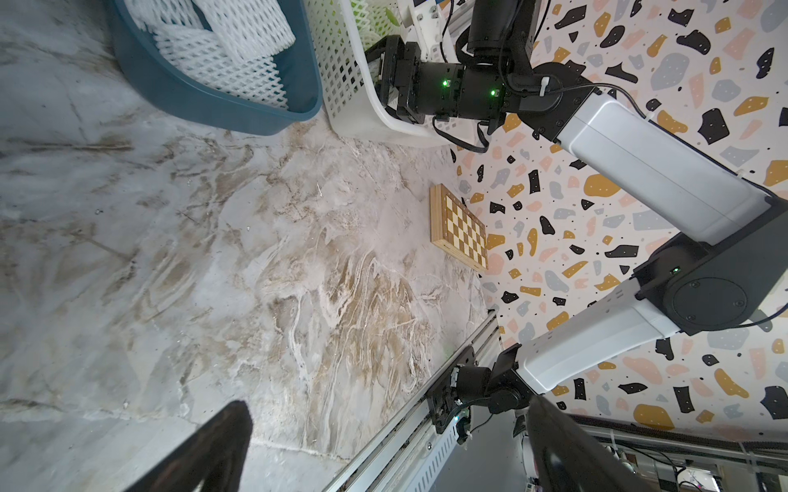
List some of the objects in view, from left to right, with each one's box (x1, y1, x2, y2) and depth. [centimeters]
- blue plastic basket: [107, 0, 322, 135], 20.2 cm
- white foam net: [154, 25, 287, 108], 23.7 cm
- white foam net: [195, 0, 295, 64], 25.1 cm
- wooden chessboard: [430, 184, 488, 272], 59.5 cm

